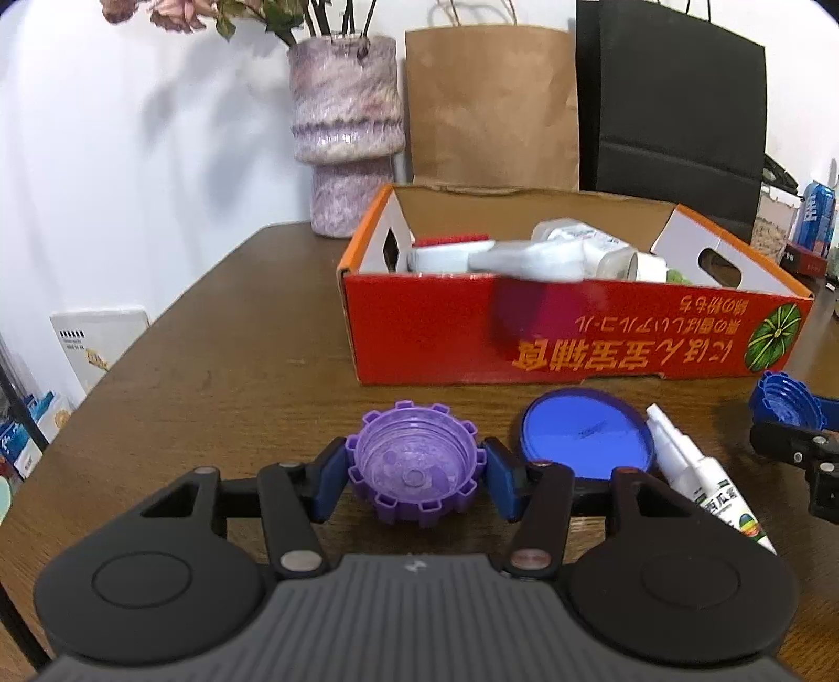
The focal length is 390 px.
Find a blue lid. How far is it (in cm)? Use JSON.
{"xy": [583, 429], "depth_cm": 16.6}
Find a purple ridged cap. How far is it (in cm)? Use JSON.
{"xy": [418, 462], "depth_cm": 14.3}
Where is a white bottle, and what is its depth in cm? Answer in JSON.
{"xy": [695, 475], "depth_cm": 12.6}
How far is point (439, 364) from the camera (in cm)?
20.7
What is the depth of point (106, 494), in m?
0.149
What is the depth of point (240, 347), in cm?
26.0
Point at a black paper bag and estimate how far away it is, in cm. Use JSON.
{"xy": [671, 88], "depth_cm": 29.4}
